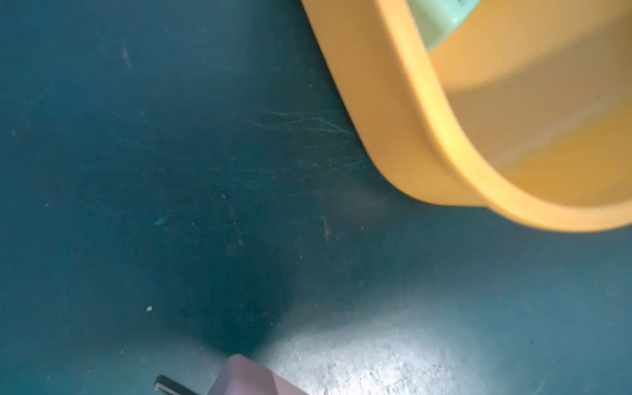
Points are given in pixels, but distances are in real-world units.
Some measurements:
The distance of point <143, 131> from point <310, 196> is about 3in.
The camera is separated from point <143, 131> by 5in.
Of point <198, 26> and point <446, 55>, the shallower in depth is point <198, 26>.
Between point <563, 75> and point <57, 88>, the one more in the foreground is point <57, 88>.
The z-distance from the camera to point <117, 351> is 5in.
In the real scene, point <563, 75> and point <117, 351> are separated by 9in, point to point.
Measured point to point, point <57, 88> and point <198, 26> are 2in apart.
